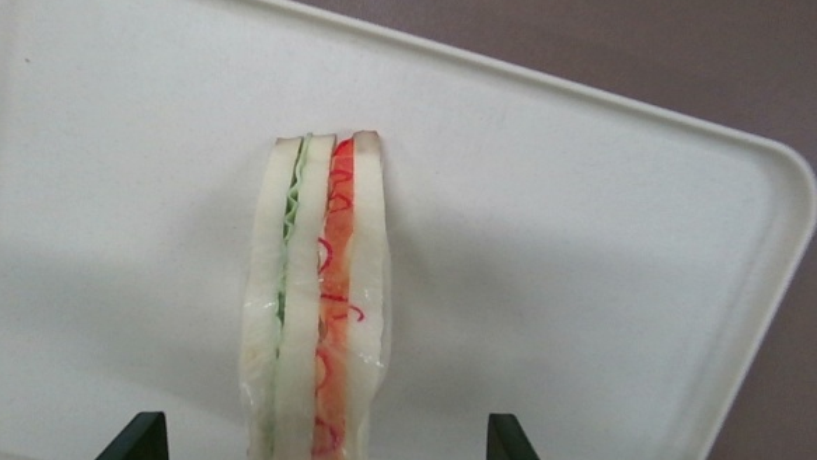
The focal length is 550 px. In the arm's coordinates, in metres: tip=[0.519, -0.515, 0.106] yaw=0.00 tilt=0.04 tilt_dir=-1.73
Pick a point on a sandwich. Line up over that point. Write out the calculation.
Sandwich: at (314, 340)
Where the gripper would land: (334, 406)
Offset right in the picture: about -0.007 m
Offset up in the picture: about 0.016 m
Picture right, in the arm's axes = (cos(yaw), sin(yaw)) = (cos(0.00), sin(0.00)) = (1.000, 0.000)
Picture up, in the arm's axes = (-sin(yaw), cos(yaw)) = (0.000, 1.000)
Move = offset right * picture right + offset up * picture up = -0.007 * (1.000, 0.000) + 0.016 * (0.000, 1.000) = (-0.007, 0.016) m
Target = tip + move = (0.519, -0.515) + (-0.007, 0.016) = (0.512, -0.499) m
Length of the move = sqrt((-0.007)^2 + 0.016^2) = 0.017 m
Lined up before moving (within 0.02 m)? 0.017 < 0.02, so yes
